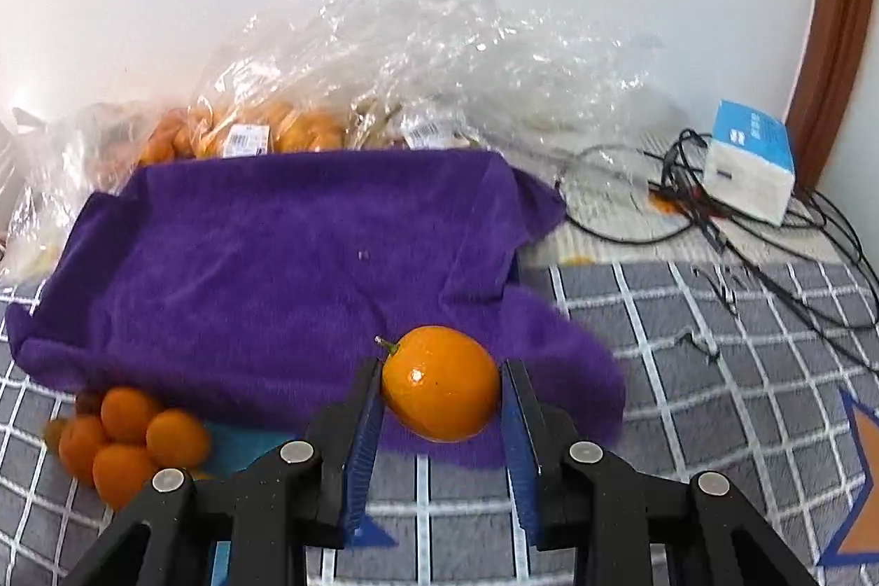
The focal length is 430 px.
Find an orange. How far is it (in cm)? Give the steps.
Position in the image: (441, 386)
Edges: (433, 325), (447, 441)
Span in the image = sqrt((447 - 433)^2 + (441 - 325)^2) = 117 px
Real span ≈ 3.0 cm
Depth = focal length * real span / span in the image = 430 * 3.0 / 117 = 11.0 cm
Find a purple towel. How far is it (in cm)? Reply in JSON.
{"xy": [231, 288], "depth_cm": 26.2}
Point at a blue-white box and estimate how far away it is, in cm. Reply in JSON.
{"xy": [749, 164], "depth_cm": 29.5}
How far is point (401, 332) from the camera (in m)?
0.24
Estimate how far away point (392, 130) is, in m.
0.34
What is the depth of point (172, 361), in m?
0.22
